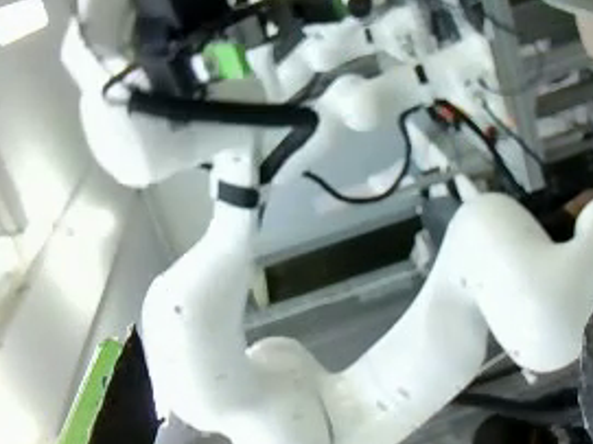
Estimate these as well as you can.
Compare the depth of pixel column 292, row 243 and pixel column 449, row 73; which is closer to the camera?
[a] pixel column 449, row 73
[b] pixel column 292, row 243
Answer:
a
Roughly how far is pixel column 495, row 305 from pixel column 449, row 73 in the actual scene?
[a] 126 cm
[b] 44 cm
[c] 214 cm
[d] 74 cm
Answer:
a
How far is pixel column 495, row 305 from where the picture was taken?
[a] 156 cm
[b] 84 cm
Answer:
b
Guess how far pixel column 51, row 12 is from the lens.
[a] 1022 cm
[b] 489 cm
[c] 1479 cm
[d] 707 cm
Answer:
b
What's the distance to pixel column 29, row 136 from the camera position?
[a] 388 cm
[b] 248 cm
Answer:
a
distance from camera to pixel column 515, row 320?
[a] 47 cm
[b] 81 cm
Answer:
b
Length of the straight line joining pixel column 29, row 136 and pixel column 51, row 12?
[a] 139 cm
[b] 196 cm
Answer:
a
